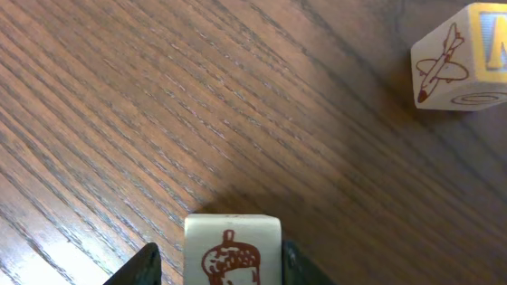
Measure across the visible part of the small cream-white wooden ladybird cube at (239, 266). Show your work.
True size ≈ 2.8 cm
Edges: (185, 266), (281, 266)
Apparent size = 281 - 185 = 96 px
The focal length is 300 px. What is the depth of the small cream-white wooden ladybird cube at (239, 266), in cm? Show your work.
Distance = focal length · true size / apparent size = 300 · 2.8 / 96 = 8.8 cm
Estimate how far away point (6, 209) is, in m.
0.119
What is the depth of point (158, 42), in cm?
13.0
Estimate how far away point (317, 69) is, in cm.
13.0
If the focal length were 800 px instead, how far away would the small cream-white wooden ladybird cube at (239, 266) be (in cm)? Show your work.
Distance = focal length · true size / apparent size = 800 · 2.8 / 96 = 23.3 cm
